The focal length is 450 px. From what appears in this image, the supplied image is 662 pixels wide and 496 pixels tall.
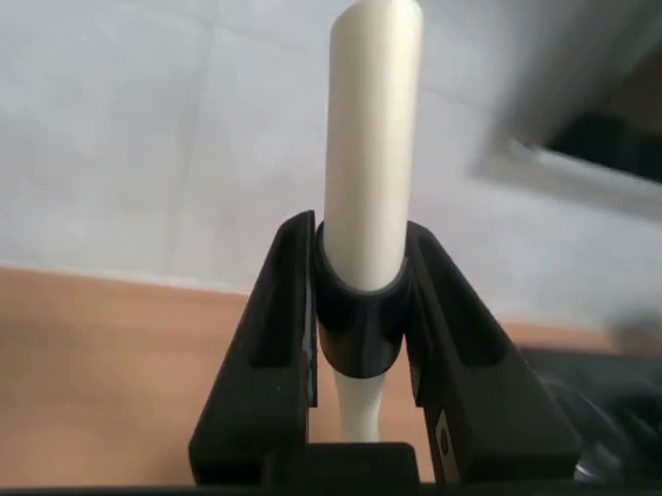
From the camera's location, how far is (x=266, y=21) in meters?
0.514

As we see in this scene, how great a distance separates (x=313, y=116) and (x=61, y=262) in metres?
0.439

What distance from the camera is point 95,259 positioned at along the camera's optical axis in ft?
2.216

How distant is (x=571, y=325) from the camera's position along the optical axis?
3.576 ft

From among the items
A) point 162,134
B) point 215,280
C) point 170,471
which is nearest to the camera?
point 170,471

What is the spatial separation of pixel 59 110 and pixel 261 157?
0.817 ft

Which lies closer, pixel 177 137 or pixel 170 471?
pixel 170 471

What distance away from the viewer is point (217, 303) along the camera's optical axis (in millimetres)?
699

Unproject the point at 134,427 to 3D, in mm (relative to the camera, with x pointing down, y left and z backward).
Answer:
(203, 222, -495)

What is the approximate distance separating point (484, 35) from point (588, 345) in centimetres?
80.4

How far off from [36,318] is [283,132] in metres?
0.397

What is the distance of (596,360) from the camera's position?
3.279 ft

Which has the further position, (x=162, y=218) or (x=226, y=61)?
(x=162, y=218)

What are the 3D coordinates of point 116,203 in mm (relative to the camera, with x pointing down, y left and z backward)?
(-63, 302, -622)

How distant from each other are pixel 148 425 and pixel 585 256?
856 millimetres

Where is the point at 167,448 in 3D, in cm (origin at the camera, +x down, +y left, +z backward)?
(22.4, 18.3, -49.1)

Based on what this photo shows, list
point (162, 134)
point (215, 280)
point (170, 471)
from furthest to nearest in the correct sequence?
point (215, 280) → point (162, 134) → point (170, 471)

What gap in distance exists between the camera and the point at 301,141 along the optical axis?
0.618 meters

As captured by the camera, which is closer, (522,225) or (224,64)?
(224,64)

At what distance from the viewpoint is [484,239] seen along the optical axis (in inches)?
32.23

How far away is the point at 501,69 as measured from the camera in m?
0.612

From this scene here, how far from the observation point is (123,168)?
0.592 m

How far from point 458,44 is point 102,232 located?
55.6 cm
